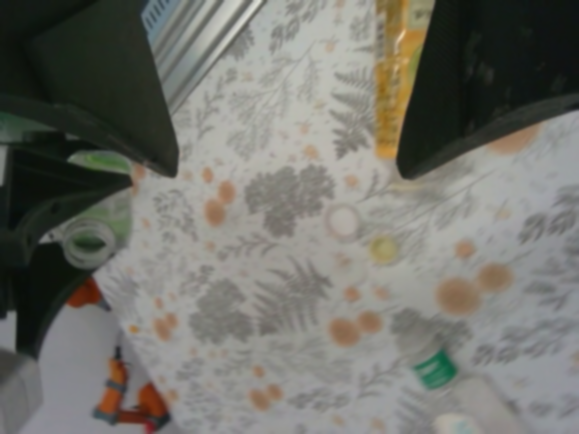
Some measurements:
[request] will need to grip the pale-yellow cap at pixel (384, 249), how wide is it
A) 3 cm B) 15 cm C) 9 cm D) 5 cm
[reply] A)
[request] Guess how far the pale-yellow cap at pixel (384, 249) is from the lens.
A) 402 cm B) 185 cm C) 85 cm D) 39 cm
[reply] D)
